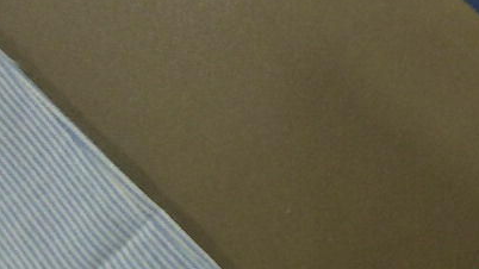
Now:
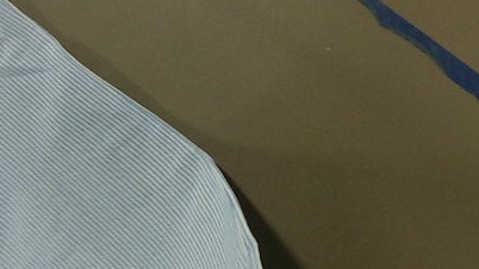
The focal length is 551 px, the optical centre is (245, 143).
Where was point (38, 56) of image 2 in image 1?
out of view
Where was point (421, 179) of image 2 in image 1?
[321, 77]
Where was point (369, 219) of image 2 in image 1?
[239, 136]
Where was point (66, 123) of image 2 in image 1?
out of view
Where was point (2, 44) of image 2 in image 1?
out of view
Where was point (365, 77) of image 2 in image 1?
out of view
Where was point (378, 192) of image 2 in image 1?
[256, 95]
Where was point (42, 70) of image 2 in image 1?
out of view
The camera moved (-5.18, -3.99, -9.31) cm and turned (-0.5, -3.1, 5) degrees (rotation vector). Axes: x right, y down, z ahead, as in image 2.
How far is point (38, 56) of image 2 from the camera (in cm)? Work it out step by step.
Same point in image 1: out of view, so can't triangulate
Estimated depth: about 31.6 cm
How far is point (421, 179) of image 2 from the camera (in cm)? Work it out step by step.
Same point in image 1: (321, 77)
Lens distortion: small
With the camera's turn undone = (321, 77) rotated by (0.5, 3.1, -5) degrees = (345, 64)
Parallax in y = 64 - 179 = -115 px
Pixels from centre = 64 - 143 = -79 px
Depth = (focal length * move down - pixels from centre * move ahead) / parallax = (551 * (-3.99) - (-79) * (-9.31)) / (-115) = (-2198.49 - 735.49) / (-115) = -2933.98 / (-115) = 25.5 cm
